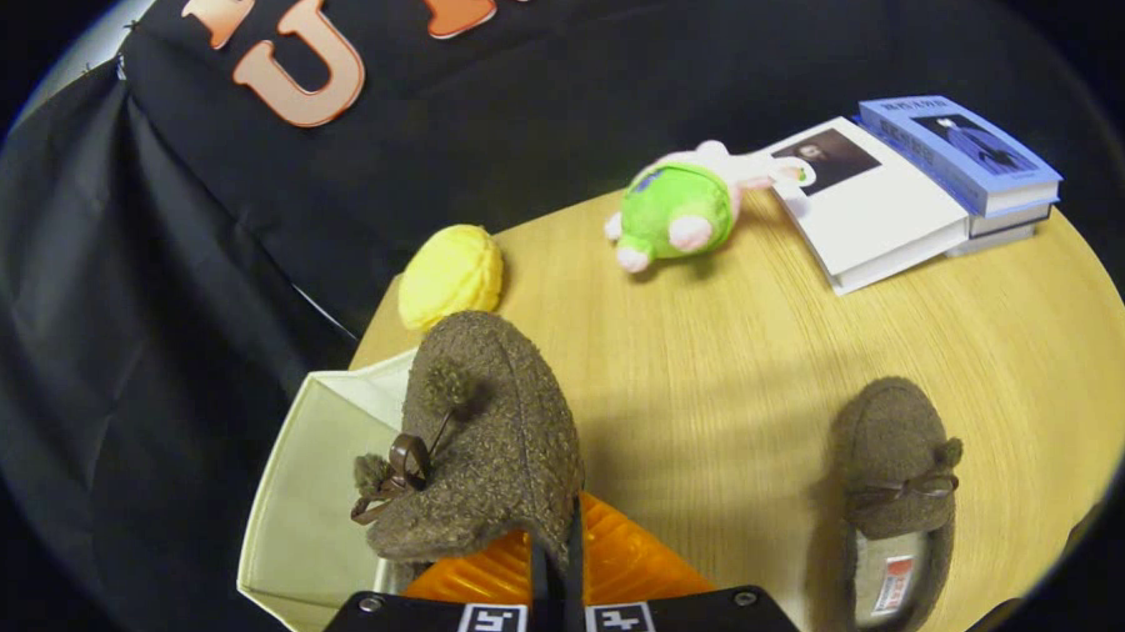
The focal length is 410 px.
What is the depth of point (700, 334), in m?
0.371
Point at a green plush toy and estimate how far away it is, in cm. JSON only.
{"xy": [680, 210], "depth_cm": 35.4}
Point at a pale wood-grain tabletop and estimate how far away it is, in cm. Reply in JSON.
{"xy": [749, 360], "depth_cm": 32.5}
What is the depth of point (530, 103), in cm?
56.7
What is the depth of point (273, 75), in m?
0.505
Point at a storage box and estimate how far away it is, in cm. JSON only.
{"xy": [310, 522], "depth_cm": 28.3}
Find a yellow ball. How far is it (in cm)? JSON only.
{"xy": [451, 276], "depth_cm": 50.1}
